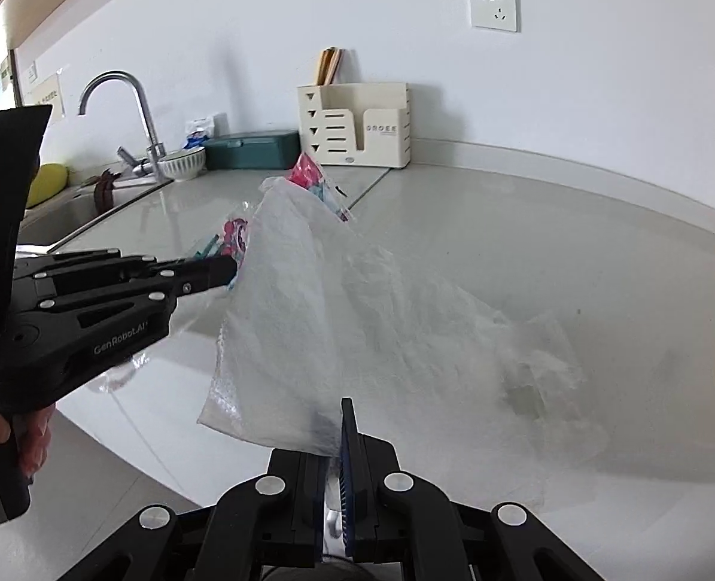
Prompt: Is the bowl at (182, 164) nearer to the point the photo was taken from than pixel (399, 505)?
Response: No

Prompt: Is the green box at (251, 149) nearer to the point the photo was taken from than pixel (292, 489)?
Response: No

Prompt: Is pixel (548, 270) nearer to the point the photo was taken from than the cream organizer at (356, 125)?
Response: Yes

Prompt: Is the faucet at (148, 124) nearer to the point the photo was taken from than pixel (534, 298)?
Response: No

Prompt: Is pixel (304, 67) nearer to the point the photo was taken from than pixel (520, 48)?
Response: No

